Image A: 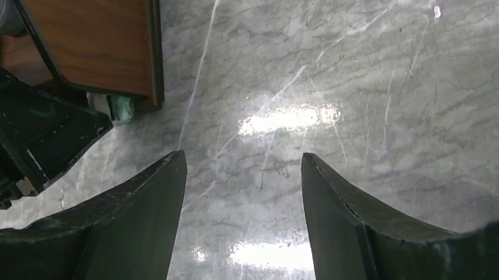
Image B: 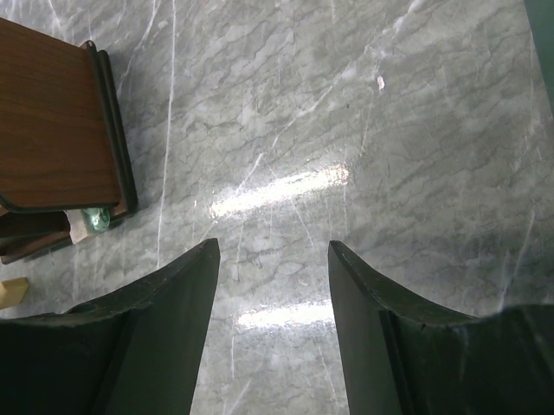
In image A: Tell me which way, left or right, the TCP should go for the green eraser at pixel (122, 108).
The answer is left.
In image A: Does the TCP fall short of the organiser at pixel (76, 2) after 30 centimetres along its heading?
no
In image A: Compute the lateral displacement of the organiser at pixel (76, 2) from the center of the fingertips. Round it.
Approximately 11 centimetres to the left.
